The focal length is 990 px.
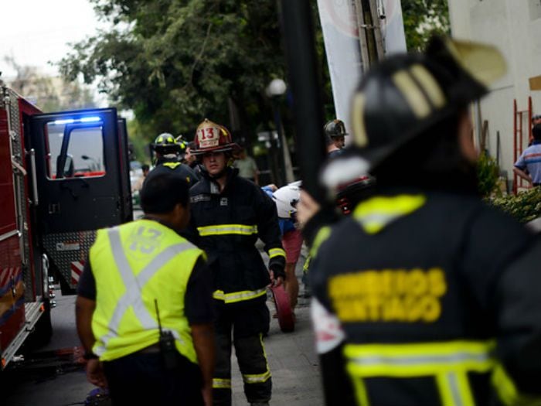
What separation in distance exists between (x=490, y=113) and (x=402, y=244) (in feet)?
70.6

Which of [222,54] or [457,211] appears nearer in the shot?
[457,211]

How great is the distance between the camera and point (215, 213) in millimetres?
6391

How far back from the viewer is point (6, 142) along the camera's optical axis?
859cm

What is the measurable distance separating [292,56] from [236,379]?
6030 millimetres

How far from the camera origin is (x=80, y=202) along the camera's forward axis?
1176 cm

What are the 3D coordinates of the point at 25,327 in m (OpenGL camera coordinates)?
(-2.24, -1.14, -9.07)

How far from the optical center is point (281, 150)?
894 inches

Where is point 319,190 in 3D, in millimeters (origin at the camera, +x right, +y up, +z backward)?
(140, 35, -2824)

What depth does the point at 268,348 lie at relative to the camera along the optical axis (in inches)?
372

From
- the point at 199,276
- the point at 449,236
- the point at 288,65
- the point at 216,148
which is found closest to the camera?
the point at 449,236

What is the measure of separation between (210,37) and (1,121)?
16345mm

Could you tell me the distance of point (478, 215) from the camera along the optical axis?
2197mm

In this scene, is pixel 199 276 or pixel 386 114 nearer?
pixel 386 114

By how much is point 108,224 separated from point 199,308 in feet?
25.9

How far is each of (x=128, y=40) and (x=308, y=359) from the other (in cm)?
1938

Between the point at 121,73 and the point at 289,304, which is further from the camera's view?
the point at 121,73

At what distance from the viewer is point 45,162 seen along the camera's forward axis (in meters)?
11.4

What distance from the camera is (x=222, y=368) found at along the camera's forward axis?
6.21m

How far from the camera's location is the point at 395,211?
234 centimetres

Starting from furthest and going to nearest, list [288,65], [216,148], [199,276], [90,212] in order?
[90,212], [216,148], [199,276], [288,65]

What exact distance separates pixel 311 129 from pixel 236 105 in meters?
26.5

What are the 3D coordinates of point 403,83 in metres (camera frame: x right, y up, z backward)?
(0.31, 0.28, -2.29)
